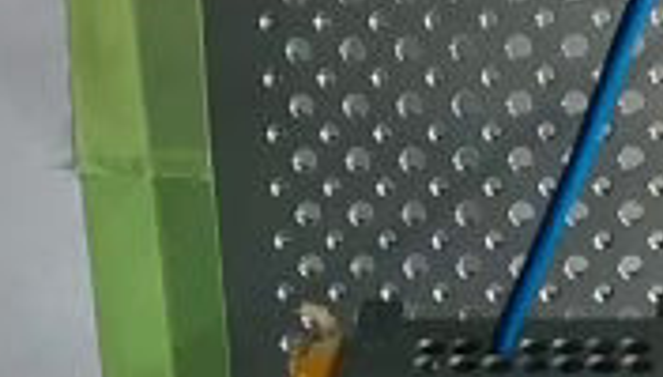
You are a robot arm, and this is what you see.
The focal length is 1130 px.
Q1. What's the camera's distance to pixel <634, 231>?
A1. Approx. 39.8 centimeters.

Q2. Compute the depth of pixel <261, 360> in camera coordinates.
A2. Approx. 44.2 centimeters.

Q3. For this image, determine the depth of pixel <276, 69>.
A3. Approx. 42.0 centimeters.

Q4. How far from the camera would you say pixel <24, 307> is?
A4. Approx. 46.1 centimeters.

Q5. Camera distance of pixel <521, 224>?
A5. Approx. 40.9 centimeters.

